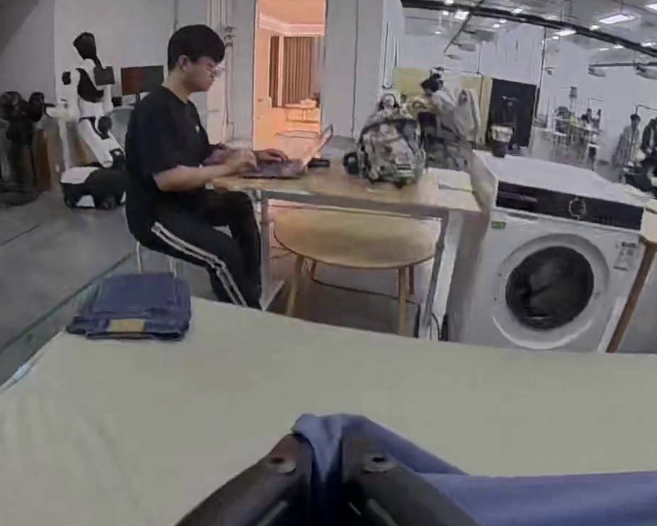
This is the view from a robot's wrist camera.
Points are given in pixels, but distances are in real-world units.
The vector from pixel x=489, y=99 to pixel x=318, y=303 has a length of 6.65 metres.
Of pixel x=403, y=150 and pixel x=268, y=432, the one sitting further away is pixel x=403, y=150.
The straight-line distance between pixel x=403, y=150 and pixel x=33, y=13 is 4.74 metres.
As the crow flies, pixel x=644, y=437 to pixel x=548, y=317 is 0.85 metres.
The picture puts pixel x=489, y=99 at a depth of 6.96 metres.
From the viewpoint of this photo, pixel x=644, y=437 is 0.61 metres away.
